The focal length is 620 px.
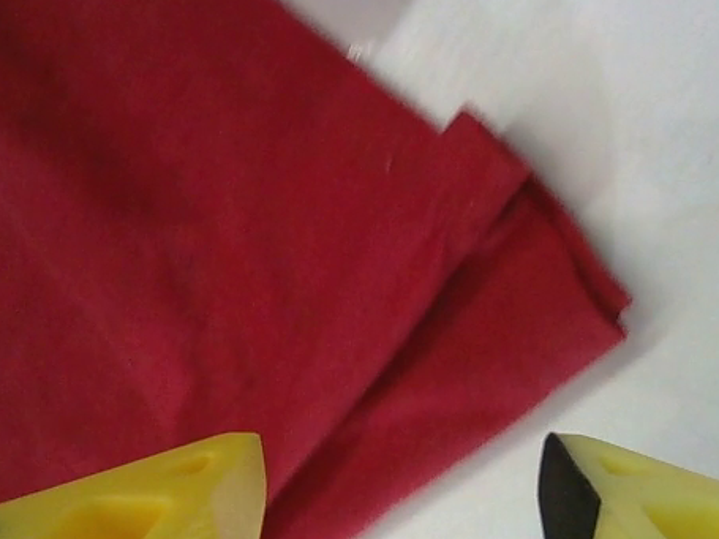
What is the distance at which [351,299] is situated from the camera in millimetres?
181

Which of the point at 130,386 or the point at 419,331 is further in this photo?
the point at 130,386

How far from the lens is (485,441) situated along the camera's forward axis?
169 millimetres

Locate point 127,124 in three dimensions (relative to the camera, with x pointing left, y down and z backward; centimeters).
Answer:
(7.9, -5.0, -21.5)

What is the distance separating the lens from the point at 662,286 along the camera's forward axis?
5.72 inches

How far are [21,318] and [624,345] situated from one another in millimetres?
229

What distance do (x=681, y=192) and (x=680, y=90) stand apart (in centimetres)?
2.3

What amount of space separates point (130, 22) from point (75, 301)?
0.346 feet

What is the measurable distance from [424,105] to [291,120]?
43mm

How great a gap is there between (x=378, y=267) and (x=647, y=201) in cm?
7.3

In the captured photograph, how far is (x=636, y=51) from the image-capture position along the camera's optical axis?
0.140 metres

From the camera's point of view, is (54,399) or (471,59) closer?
(471,59)

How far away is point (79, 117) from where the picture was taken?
0.721 ft

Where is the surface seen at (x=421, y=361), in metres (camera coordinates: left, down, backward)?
(-0.017, 0.025, -0.174)

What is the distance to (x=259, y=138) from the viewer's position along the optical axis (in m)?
0.193

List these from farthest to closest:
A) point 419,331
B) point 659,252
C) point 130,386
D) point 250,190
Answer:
point 130,386
point 250,190
point 419,331
point 659,252

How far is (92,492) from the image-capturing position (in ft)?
0.247

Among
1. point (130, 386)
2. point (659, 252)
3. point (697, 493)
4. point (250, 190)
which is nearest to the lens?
point (697, 493)

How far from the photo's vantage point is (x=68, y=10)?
0.220 metres

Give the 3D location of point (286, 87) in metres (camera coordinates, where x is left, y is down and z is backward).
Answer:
(0.022, -0.055, -0.187)

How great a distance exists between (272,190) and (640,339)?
0.113 m

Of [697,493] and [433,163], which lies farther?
[433,163]

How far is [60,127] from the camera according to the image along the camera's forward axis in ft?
0.727
